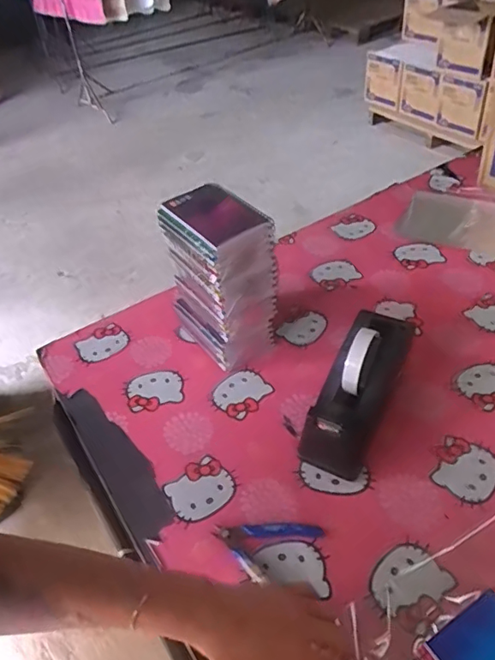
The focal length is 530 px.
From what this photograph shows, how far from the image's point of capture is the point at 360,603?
1.748ft

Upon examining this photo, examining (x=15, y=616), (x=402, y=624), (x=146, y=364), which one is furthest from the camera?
(x=146, y=364)

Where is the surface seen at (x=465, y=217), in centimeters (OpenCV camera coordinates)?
(42.4, -21.9, 103.7)

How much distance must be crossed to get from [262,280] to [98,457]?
1.056ft

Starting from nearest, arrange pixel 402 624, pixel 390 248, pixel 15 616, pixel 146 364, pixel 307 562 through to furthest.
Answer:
1. pixel 15 616
2. pixel 402 624
3. pixel 307 562
4. pixel 146 364
5. pixel 390 248

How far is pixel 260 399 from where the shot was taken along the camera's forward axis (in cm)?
74.2

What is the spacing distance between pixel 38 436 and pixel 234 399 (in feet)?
4.068

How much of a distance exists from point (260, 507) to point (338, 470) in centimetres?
10.3

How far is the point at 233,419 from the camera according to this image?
2.369 feet

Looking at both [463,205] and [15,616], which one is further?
[463,205]

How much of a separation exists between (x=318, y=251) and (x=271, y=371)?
12.44 inches

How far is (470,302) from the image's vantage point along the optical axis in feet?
2.791

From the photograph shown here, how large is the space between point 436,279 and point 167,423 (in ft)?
1.657

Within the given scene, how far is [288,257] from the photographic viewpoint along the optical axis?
97.6 cm

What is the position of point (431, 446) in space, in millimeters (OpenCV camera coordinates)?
(228, 144, 663)

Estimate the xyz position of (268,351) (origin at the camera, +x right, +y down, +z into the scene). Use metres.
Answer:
(0.032, 0.033, 0.806)

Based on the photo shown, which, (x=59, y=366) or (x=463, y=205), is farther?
(x=463, y=205)

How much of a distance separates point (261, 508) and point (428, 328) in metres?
0.385

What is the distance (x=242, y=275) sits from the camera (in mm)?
677

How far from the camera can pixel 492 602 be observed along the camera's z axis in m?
0.467

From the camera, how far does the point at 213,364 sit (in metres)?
0.815

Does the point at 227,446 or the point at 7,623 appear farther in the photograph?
the point at 227,446

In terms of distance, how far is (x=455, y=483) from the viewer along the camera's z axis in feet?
2.038
